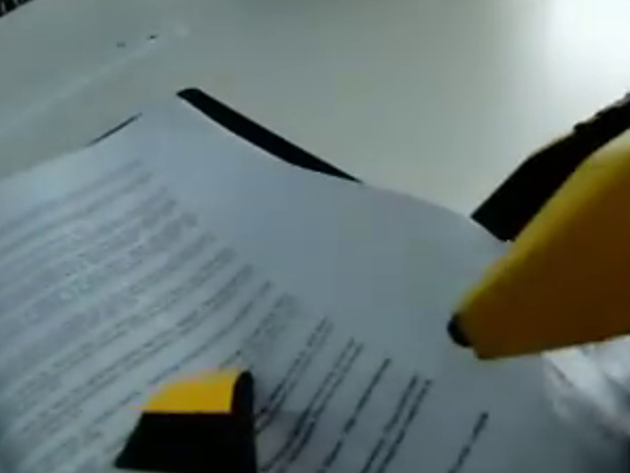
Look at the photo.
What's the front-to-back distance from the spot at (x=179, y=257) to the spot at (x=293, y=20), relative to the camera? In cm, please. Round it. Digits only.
18
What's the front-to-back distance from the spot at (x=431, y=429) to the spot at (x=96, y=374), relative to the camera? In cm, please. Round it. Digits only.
3
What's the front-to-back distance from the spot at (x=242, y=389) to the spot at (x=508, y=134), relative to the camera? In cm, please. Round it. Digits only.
10
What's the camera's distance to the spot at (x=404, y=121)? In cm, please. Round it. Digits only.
23
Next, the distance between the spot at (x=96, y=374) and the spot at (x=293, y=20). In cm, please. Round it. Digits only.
32
